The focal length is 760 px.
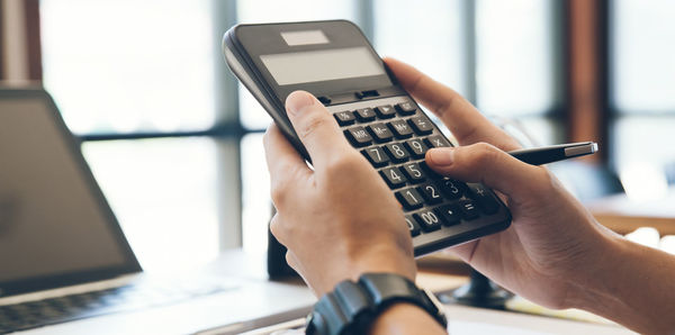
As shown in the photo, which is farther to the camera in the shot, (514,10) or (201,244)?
(514,10)

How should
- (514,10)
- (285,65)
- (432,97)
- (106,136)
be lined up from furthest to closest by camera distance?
(514,10)
(106,136)
(432,97)
(285,65)

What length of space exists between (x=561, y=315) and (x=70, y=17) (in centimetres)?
183

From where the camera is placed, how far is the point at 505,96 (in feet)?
12.9

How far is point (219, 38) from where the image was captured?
2586 millimetres

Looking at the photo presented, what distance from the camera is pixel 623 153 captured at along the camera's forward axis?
13.7 feet

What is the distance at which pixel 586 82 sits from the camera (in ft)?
13.8

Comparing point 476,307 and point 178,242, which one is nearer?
point 476,307

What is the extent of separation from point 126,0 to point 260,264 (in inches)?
62.9

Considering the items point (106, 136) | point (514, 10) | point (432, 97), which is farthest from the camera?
point (514, 10)

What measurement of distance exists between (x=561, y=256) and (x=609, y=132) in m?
3.77

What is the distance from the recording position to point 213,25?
8.45 feet

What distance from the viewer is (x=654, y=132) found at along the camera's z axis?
4047 millimetres

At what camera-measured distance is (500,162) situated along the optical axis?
23.9 inches

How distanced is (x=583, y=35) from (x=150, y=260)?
2.85 metres

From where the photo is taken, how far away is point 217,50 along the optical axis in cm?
261

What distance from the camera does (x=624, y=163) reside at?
4168 millimetres

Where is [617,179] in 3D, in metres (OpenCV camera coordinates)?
(0.95, 0.04, 2.61)

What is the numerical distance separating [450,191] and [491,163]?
0.15 ft

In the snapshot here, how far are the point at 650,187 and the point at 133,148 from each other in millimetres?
1839

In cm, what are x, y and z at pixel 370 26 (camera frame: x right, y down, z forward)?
(14, -59, 318)

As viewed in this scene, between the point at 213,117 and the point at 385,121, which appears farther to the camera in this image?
the point at 213,117

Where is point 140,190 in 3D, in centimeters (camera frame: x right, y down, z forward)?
(-64, 7, 247)
